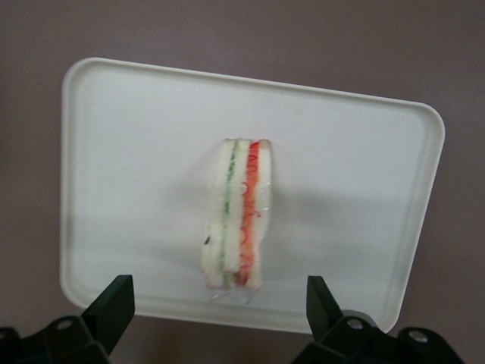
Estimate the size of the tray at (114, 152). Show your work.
True span ≈ 39.3 cm
Edge pixels: (61, 179), (421, 228)
Span in the image = √((421 − 61)² + (228 − 179)²) = 363 px
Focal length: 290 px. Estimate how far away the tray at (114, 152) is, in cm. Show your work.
Depth = focal length × true span / span in the image = 290 × 39.3 / 363 = 31.4 cm
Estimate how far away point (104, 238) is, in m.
0.323
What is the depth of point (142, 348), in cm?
35.0
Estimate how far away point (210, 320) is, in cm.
34.1
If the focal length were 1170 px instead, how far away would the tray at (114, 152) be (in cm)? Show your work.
Depth = focal length × true span / span in the image = 1170 × 39.3 / 363 = 126.7 cm
